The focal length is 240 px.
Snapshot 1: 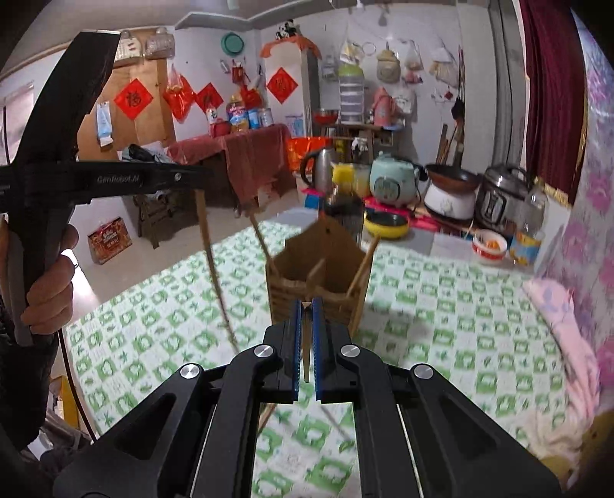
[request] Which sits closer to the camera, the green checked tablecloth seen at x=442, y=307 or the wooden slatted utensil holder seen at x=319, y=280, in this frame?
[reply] The wooden slatted utensil holder.
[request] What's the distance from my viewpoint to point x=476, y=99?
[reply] Around 137.1 cm.
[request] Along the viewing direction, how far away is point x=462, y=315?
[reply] Around 39.3 cm.
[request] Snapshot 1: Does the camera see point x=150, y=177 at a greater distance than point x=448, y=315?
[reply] No.
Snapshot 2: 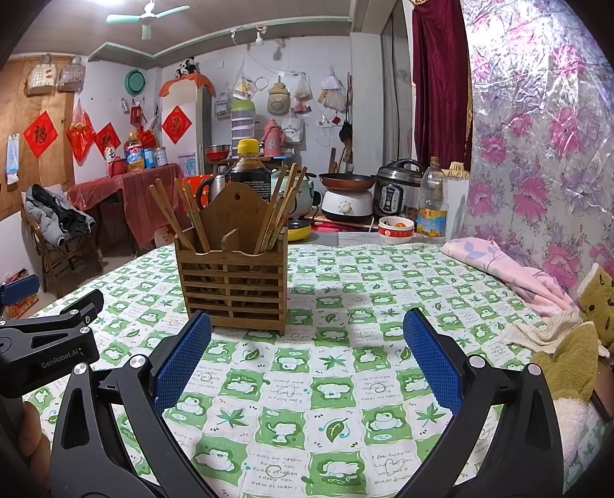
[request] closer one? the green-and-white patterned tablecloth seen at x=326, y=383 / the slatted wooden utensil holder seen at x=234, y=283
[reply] The green-and-white patterned tablecloth.
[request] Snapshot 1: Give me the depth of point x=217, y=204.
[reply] Around 245.5 cm.
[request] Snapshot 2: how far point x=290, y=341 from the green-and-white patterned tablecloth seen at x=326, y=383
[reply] Around 8.5 cm.
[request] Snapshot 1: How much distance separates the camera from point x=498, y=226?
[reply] Around 67.6 cm.
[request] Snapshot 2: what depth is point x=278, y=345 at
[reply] Around 27.8 cm.
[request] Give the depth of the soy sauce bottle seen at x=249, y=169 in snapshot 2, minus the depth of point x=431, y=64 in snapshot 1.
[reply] -119.6 cm.
